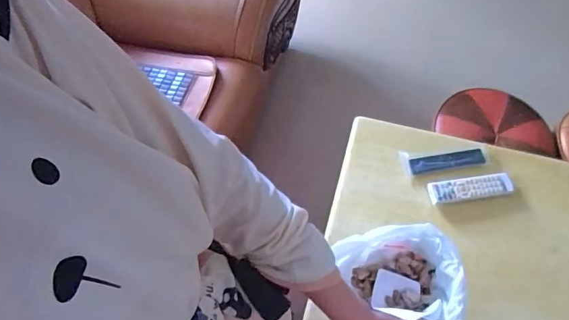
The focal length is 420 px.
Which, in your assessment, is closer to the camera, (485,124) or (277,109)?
(485,124)

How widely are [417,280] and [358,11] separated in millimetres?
1790

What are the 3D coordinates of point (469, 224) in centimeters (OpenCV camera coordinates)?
(39.9, 13.9, 90.8)

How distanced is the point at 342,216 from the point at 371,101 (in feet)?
3.701

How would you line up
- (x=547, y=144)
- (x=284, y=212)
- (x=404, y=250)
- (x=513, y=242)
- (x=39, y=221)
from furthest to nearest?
1. (x=547, y=144)
2. (x=513, y=242)
3. (x=404, y=250)
4. (x=284, y=212)
5. (x=39, y=221)

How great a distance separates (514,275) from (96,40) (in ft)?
2.960

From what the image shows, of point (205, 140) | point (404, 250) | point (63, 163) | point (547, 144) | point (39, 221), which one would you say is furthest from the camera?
point (547, 144)

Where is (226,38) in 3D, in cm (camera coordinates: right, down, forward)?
(-18.6, -39.2, 136.8)

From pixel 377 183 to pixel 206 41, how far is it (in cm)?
78.4

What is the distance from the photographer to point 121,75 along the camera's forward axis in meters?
0.290

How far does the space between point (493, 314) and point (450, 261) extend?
0.248 metres

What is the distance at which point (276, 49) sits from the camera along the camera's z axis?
59.87 inches

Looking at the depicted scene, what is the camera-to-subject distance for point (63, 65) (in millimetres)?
250

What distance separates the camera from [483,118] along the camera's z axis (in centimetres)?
126.1

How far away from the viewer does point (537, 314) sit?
844mm

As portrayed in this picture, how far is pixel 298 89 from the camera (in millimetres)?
2010

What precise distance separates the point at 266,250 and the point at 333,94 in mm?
1624

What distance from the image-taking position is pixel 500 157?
38.68 inches

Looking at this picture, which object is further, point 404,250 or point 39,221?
point 404,250

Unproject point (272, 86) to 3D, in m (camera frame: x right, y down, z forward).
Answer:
(-0.041, -0.246, 1.406)

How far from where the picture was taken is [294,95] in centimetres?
201.2

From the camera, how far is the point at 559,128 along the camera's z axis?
1.250m

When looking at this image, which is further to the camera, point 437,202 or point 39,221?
point 437,202
